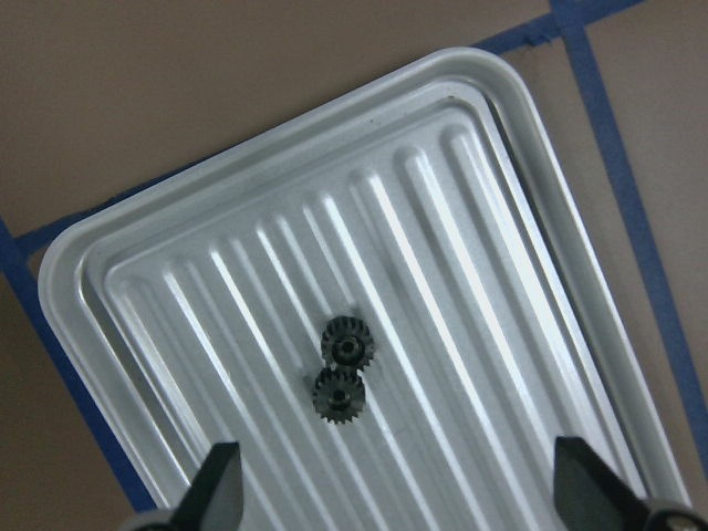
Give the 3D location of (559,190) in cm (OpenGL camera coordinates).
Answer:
(8.1, 3.0, -20.6)

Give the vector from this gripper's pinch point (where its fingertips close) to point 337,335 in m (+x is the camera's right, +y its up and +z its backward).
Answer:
(-0.019, 0.030, -0.043)

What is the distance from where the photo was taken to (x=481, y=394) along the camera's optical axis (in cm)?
22.1

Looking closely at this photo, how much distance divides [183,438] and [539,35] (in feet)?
0.715

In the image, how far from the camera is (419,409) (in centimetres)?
22.0

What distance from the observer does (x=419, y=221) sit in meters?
0.208

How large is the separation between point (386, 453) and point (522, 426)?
0.198 feet

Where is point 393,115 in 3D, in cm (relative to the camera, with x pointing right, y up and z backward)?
(1.4, 5.9, -20.2)

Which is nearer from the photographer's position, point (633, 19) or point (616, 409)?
point (633, 19)

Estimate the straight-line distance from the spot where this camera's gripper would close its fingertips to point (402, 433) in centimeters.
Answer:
6.3

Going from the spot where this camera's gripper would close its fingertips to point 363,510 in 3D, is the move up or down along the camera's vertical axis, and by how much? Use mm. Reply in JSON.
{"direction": "down", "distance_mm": 50}

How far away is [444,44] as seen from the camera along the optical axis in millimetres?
200

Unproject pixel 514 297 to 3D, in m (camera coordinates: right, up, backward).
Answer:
(0.066, -0.013, -0.215)

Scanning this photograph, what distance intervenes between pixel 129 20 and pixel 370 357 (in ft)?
0.517

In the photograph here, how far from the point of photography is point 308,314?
21.1 cm

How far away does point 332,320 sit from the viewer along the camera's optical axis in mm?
210

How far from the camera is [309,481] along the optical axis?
222 millimetres

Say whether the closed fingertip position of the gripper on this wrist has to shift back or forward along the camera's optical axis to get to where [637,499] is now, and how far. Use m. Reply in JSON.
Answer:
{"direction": "back", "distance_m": 0.049}

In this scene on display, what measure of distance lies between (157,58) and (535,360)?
0.195m

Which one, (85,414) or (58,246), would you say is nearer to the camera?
(58,246)

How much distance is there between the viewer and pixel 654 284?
220 millimetres

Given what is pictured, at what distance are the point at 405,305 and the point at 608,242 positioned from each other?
90mm

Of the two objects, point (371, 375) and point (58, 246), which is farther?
point (371, 375)

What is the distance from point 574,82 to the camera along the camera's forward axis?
0.673ft

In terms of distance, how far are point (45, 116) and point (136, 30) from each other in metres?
0.048
